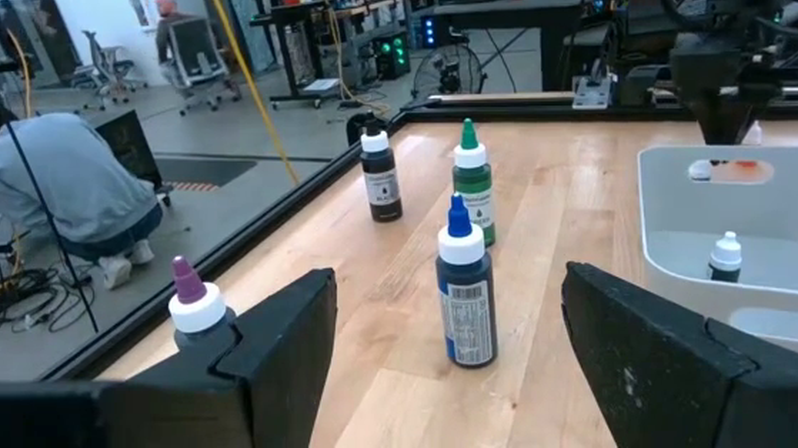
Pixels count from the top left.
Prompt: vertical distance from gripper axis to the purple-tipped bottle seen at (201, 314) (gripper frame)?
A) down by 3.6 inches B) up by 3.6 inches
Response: A)

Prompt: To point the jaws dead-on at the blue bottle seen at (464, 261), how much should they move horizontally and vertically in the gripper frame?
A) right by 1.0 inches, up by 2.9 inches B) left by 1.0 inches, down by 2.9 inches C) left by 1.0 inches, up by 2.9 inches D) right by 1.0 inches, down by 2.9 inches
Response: D)

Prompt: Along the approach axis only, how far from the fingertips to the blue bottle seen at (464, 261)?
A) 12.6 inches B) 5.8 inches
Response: B)

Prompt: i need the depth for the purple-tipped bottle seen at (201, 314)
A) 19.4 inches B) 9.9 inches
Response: B)

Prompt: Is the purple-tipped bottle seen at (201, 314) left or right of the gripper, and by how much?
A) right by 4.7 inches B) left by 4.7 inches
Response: B)

